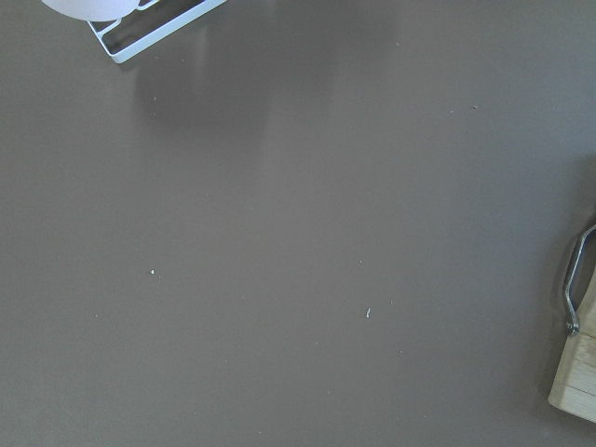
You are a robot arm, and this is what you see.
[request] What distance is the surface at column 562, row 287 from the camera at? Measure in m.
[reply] 0.37 m
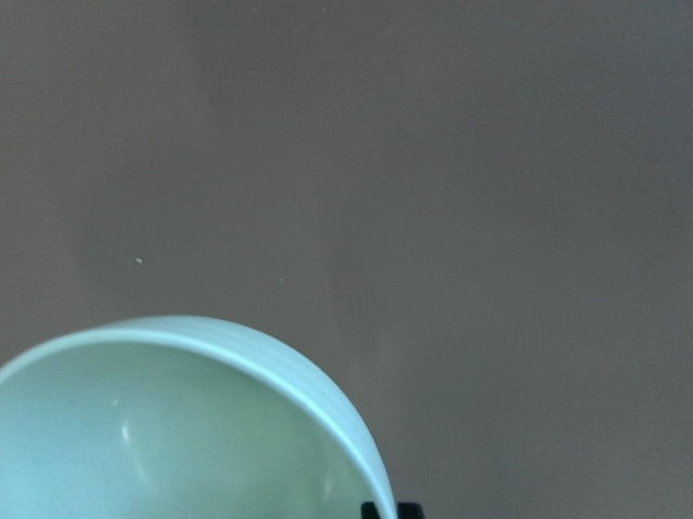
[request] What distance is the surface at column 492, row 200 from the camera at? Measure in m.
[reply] 0.19 m
